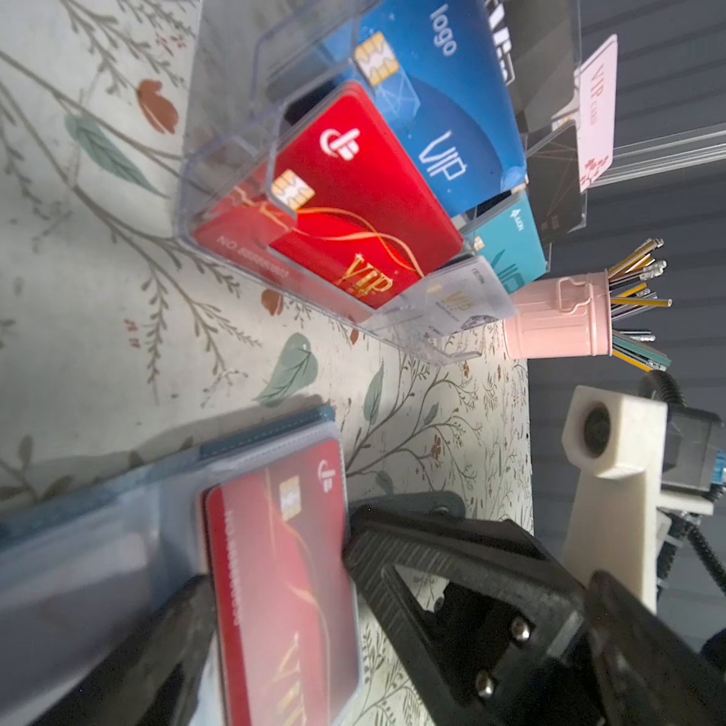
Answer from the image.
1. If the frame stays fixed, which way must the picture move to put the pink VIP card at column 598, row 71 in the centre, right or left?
left
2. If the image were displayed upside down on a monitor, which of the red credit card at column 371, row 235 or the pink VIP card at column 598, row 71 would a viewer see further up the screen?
the red credit card
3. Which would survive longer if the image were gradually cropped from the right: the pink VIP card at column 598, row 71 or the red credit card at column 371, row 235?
the red credit card
